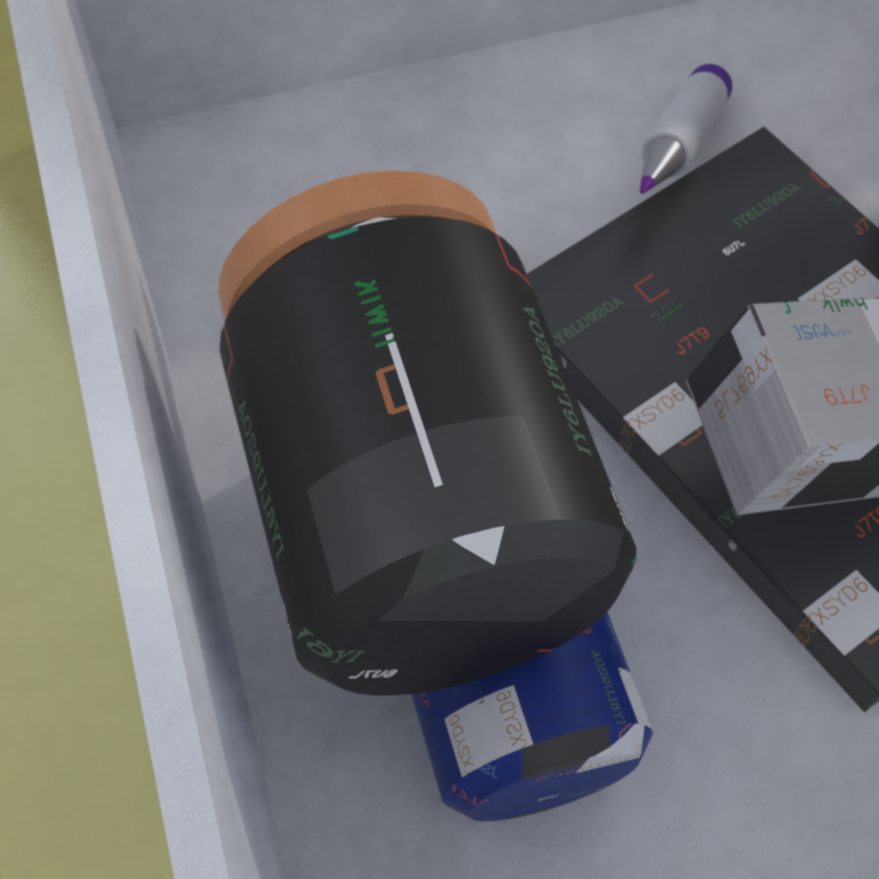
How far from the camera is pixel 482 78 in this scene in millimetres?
529

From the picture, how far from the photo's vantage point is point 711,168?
0.487m

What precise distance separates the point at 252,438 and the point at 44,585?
0.146m

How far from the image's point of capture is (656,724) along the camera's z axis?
403 mm

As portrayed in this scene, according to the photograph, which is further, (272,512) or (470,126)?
(470,126)

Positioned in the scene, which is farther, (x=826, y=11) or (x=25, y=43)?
(x=826, y=11)

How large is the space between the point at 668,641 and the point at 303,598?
0.162 metres

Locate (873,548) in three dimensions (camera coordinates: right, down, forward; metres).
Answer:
(0.136, 0.034, 0.414)

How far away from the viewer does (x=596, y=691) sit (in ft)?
1.145

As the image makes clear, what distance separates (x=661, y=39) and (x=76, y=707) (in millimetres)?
343

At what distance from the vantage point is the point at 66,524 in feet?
1.441

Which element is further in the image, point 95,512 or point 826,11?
point 826,11

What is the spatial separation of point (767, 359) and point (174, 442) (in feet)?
0.546

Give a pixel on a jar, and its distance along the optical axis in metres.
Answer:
[413,439], 0.288 metres

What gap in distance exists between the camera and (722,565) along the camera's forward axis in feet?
1.405

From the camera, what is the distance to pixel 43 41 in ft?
1.023

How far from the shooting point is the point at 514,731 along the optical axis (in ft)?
1.120

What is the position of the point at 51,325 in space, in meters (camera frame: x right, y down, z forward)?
(-0.140, -0.041, 0.477)
